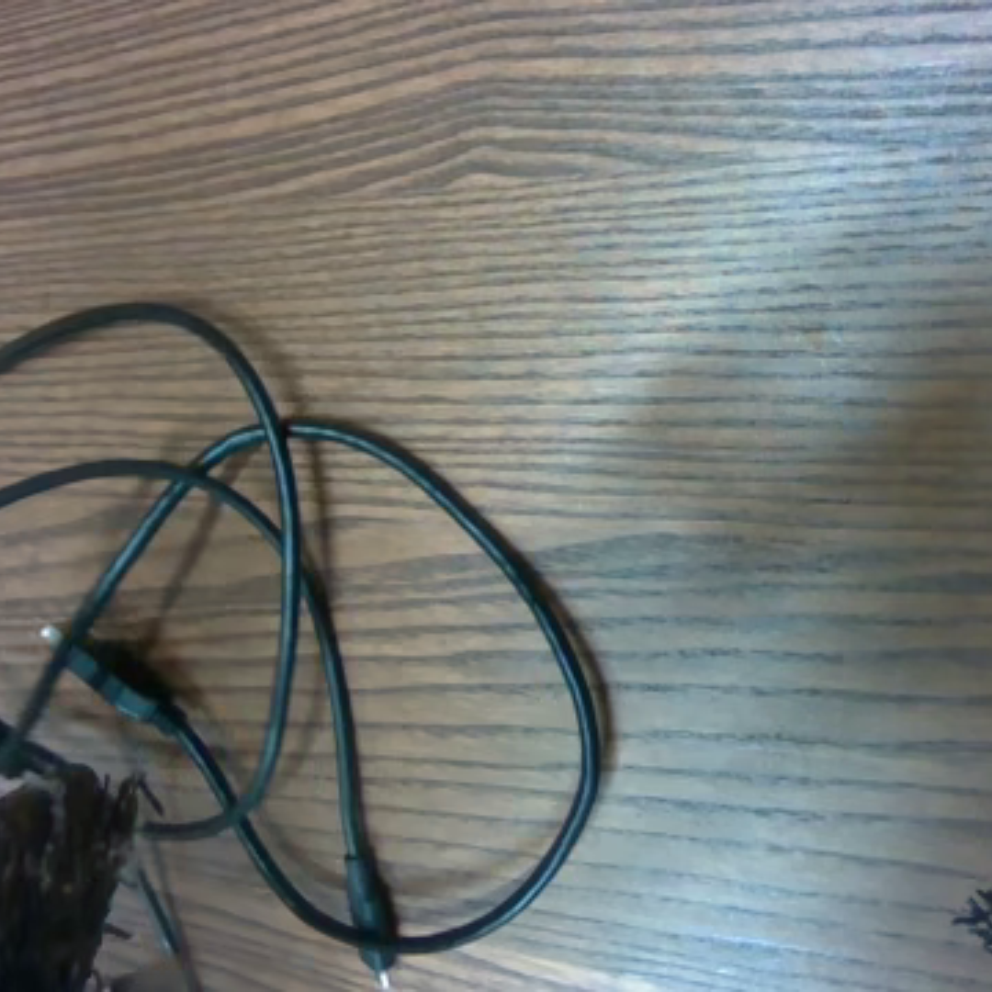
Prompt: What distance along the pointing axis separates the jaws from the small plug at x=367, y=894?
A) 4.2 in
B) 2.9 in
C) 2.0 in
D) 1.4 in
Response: A

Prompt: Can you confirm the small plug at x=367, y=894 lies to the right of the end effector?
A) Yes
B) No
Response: B

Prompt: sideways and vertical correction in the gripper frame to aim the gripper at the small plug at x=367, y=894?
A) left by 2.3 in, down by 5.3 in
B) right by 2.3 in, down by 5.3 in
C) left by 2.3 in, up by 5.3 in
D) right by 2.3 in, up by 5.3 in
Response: A

